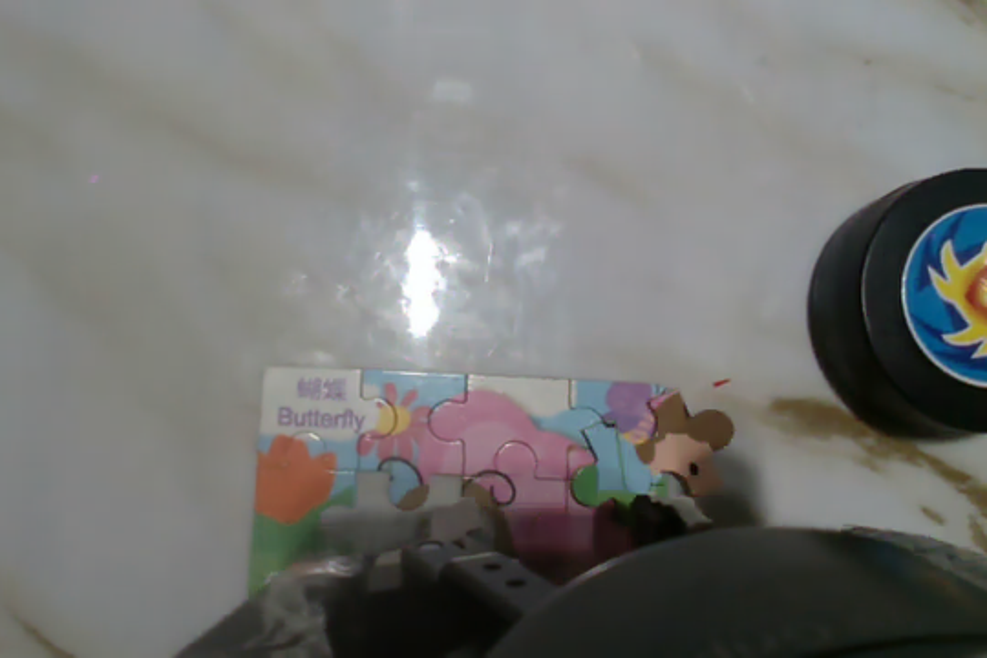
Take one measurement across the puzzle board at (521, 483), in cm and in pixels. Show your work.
Physical size ~ 12.7 cm
Edge pixels: (257, 478), (666, 487)
Size in the image = sqrt((666 - 257)**2 + (487 - 478)**2) = 409 px
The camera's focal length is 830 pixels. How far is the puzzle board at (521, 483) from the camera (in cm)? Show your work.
Distance = focal length * physical size / size in the image = 830 * 12.7 / 409 = 25.8 cm
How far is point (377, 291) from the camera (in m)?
0.261
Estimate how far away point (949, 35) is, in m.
0.276
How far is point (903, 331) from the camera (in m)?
0.226
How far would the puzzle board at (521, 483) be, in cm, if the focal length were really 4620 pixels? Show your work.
Distance = focal length * physical size / size in the image = 4620 * 12.7 / 409 = 143.5 cm
